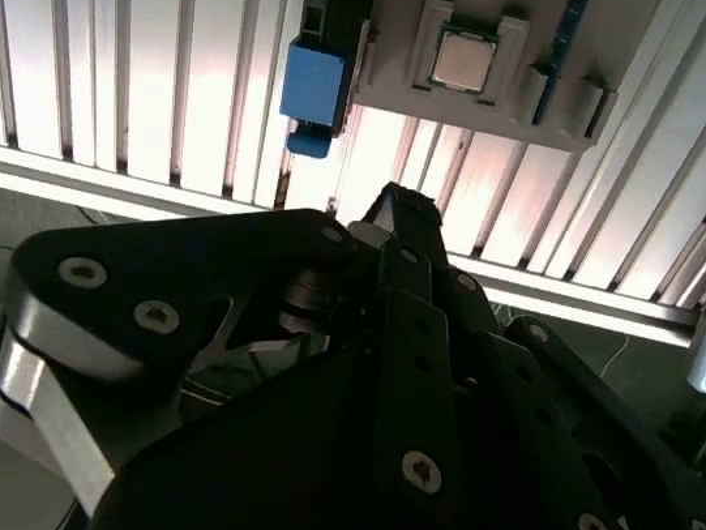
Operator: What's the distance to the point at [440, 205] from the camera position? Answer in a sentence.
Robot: The estimated depth of the point at [440, 205] from the camera is 39.3 cm.
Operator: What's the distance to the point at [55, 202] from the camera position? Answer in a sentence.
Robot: The estimated depth of the point at [55, 202] from the camera is 139.7 cm.
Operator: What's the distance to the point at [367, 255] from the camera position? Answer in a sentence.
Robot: The estimated depth of the point at [367, 255] from the camera is 12.5 cm.
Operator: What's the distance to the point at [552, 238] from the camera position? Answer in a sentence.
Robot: The estimated depth of the point at [552, 238] from the camera is 40.0 cm.
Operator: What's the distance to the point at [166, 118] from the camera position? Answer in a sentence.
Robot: The estimated depth of the point at [166, 118] from the camera is 36.9 cm.
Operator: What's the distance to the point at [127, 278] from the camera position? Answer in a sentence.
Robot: The estimated depth of the point at [127, 278] from the camera is 7.8 cm.
